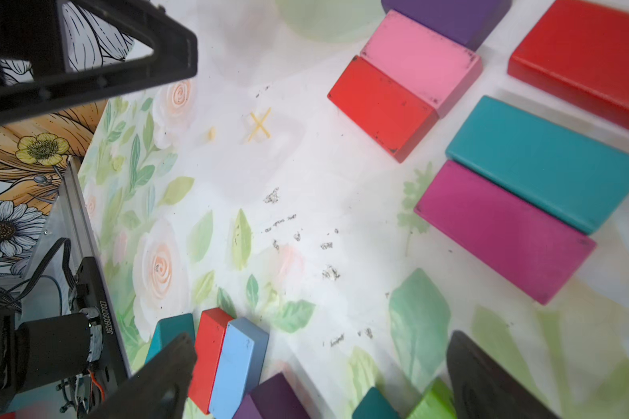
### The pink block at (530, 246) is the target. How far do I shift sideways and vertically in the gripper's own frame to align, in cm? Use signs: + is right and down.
[8.4, -2.1]

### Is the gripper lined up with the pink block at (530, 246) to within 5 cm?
No

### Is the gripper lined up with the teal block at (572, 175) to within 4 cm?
No

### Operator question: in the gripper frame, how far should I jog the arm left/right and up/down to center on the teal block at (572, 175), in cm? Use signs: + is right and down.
[9.6, -4.7]

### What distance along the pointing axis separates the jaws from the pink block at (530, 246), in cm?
2.5

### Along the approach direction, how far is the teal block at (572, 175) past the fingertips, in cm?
3.2

